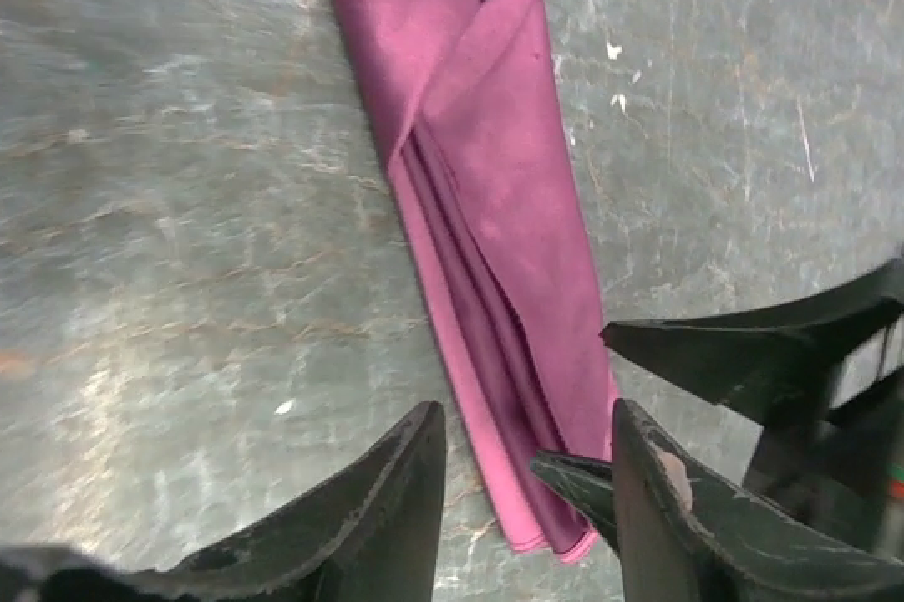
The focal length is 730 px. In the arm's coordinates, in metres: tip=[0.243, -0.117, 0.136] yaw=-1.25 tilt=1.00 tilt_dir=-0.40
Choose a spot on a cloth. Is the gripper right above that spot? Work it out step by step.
Cloth: pixel (441, 29)
Going straight down, the gripper lands at: (242, 330)
Gap right in the picture ~ 0.068 m
Gap up in the picture ~ 0.101 m
Picture right, in the arm's axes = (cos(yaw), sin(yaw)) = (cos(-1.25), sin(-1.25)) = (0.315, -0.949)
Picture up, in the arm's axes = (-sin(yaw), cos(yaw)) = (0.949, 0.315)
Move = gap right * picture right + gap up * picture up = 0.068 * (0.315, -0.949) + 0.101 * (0.949, 0.315) = (0.117, -0.033) m
New position = tip + move = (0.243, -0.117) + (0.117, -0.033) = (0.360, -0.150) m
Length of the move = sqrt(0.117**2 + (-0.033)**2) = 0.122 m
Lined up (within 0.02 m)? 0.122 >= 0.02, so no
